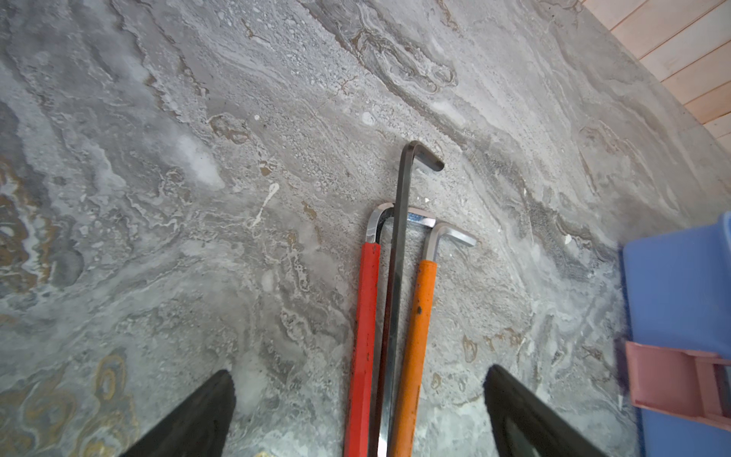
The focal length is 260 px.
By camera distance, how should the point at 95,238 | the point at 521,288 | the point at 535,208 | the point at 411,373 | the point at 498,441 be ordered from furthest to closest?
the point at 535,208 → the point at 521,288 → the point at 411,373 → the point at 95,238 → the point at 498,441

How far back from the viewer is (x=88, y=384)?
107 mm

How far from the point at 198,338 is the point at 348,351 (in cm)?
7.7

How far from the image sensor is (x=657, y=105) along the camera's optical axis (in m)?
0.400

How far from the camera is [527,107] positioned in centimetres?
26.8

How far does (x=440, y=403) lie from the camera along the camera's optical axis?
162 mm

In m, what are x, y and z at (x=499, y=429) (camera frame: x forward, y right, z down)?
(0.085, 0.047, 0.060)

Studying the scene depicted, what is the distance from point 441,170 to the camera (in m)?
0.205

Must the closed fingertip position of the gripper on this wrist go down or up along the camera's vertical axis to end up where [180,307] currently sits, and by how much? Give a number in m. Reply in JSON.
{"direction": "up", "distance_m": 0.018}

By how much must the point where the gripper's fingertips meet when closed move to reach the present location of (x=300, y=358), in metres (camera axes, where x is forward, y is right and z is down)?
(0.044, -0.031, 0.011)

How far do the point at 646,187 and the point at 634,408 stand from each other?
25.6cm

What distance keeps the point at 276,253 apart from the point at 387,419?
106mm

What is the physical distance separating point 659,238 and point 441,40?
27.3cm

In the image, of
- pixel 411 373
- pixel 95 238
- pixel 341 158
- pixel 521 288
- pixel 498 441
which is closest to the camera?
pixel 498 441

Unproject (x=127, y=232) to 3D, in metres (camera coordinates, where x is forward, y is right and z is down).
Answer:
(0.123, -0.111, -0.002)

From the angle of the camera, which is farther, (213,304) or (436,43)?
(436,43)

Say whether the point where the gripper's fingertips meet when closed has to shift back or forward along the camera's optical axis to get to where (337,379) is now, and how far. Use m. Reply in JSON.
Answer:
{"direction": "forward", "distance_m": 0.049}

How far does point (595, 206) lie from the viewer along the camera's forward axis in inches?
10.79

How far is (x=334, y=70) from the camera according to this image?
18.8 cm

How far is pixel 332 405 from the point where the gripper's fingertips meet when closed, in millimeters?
59

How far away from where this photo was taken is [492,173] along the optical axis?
22.6cm

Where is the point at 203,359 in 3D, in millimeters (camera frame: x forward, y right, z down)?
(123, -74, 56)

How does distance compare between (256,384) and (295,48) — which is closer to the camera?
(256,384)

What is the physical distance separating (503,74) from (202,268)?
31.6cm

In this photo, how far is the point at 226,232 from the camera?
0.455ft

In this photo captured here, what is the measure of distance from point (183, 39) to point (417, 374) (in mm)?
232

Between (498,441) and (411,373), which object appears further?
(411,373)
